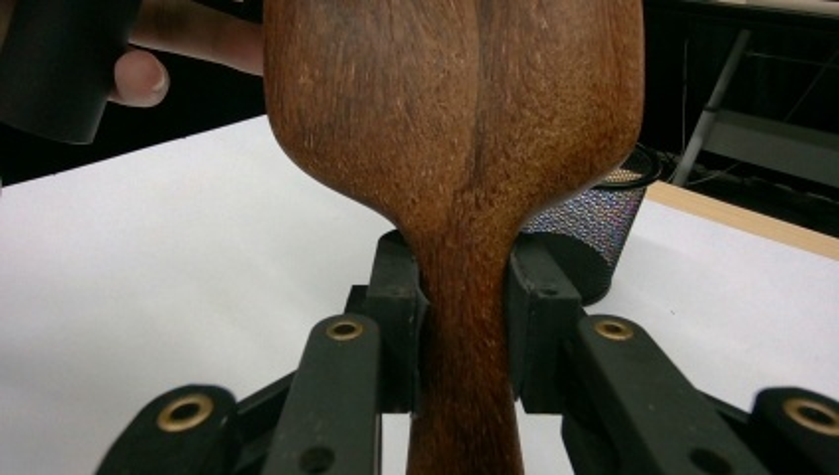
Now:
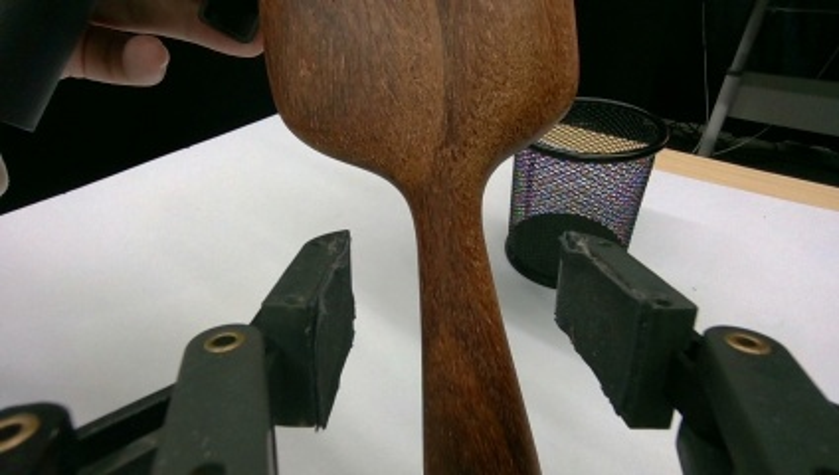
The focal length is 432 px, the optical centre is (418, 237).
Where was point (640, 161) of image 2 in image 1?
[633, 191]
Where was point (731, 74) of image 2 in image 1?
[707, 110]
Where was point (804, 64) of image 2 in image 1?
[773, 107]
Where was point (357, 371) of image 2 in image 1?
hidden
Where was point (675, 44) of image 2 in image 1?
[658, 76]
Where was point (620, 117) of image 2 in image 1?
hidden
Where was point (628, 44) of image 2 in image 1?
hidden
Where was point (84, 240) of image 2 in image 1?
[76, 224]
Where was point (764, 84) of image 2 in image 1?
[737, 122]
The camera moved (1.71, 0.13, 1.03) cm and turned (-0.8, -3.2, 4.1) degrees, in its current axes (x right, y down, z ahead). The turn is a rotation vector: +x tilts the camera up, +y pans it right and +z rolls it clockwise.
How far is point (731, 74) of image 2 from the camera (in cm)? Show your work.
In image 1: (707, 110)
Lens distortion: small
Without the rotation = (707, 110) rotated by (0.8, 3.2, -4.1) degrees = (734, 76)
Parallax in x = 734 − 731 = 3 px, too small to triangulate
Estimated depth ≈ 136.4 cm
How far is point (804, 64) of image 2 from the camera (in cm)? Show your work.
In image 1: (773, 107)
Lens distortion: small
Without the rotation = (773, 107) rotated by (0.8, 3.2, -4.1) degrees = (806, 66)
Parallax in x = 806 − 804 = 2 px, too small to triangulate
Estimated depth ≈ 138.3 cm
